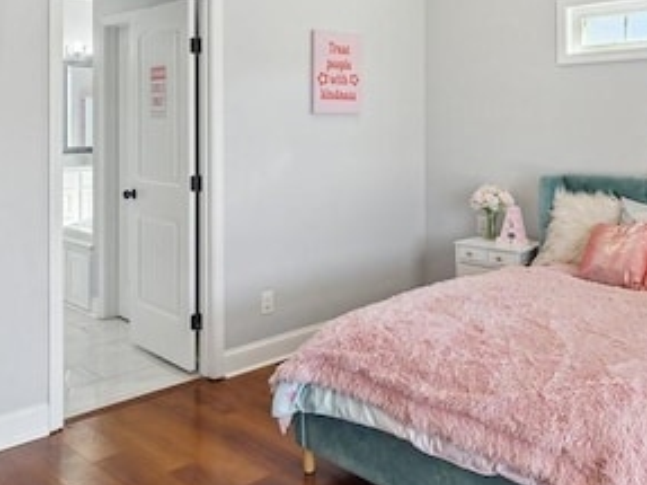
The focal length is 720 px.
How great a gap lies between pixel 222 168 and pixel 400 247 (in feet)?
5.28

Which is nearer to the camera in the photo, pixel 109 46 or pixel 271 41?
pixel 271 41

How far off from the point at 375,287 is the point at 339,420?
7.36ft

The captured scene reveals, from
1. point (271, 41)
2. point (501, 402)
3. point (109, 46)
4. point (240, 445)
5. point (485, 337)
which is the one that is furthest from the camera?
point (109, 46)

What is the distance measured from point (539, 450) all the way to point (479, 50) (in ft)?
11.0

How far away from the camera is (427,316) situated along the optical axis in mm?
2884

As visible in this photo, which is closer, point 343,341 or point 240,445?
point 343,341

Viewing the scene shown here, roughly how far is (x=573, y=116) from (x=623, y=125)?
0.34 meters

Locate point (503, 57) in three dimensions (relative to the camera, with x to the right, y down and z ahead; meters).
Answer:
(1.21, -1.23, 4.62)

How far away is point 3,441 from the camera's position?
3.42 meters

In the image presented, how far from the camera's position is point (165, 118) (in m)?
4.34

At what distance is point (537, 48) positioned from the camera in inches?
174

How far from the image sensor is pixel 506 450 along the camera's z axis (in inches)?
84.3

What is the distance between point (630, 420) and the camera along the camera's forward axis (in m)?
1.96

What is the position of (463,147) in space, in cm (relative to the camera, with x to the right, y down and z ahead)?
(99, -67, 494)

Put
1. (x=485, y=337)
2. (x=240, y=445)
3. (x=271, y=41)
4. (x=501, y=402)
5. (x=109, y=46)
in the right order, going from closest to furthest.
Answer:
(x=501, y=402) → (x=485, y=337) → (x=240, y=445) → (x=271, y=41) → (x=109, y=46)

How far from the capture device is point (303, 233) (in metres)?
4.53

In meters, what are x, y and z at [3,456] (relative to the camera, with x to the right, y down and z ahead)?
(-1.38, 0.93, 3.35)

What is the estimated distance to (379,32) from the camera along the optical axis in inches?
190

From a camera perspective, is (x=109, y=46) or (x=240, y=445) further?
(x=109, y=46)

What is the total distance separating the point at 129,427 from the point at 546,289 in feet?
6.92

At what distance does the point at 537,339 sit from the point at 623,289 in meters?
1.03

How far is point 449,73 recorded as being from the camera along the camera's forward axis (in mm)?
4972
